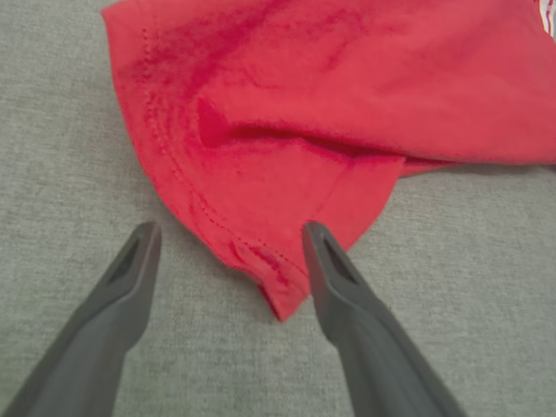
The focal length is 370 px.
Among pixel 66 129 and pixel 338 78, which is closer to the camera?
pixel 66 129

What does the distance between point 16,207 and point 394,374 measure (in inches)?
4.88

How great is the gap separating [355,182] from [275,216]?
0.141 feet

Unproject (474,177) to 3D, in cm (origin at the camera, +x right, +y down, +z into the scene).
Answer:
(10.2, -1.6, 20.2)

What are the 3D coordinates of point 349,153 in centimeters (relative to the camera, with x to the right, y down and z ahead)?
(3.2, -2.5, 17.4)

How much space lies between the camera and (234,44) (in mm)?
153

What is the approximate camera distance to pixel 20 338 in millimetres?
102

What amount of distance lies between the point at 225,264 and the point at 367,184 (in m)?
0.076

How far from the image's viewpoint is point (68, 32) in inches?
6.53

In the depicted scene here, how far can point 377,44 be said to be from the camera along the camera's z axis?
200mm

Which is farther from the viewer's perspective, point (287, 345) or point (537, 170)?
point (537, 170)

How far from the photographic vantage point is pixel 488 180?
0.204 meters

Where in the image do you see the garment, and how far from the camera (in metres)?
(327,83), 0.178 metres

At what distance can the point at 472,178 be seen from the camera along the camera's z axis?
0.201 meters

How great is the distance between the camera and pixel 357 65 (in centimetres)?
18.9

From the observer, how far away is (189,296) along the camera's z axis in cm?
12.4

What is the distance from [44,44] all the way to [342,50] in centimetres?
14.2

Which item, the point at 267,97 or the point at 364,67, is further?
the point at 364,67
